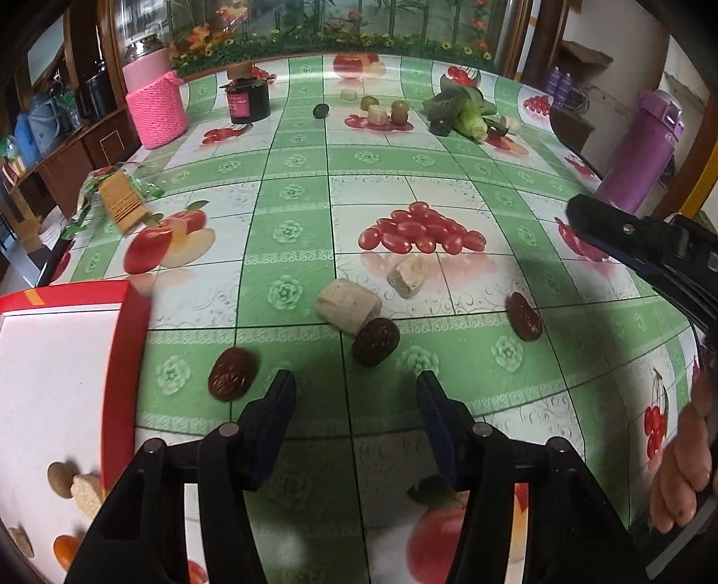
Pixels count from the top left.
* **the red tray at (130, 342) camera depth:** 0.114 m
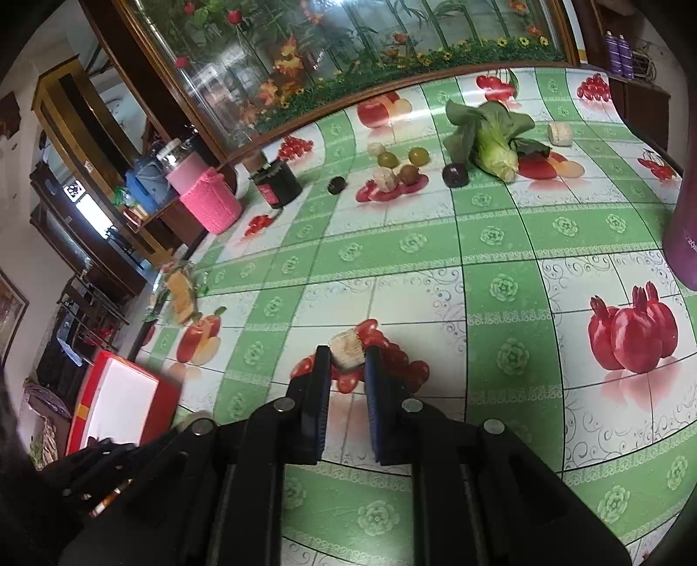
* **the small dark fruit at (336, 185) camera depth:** 0.323 m
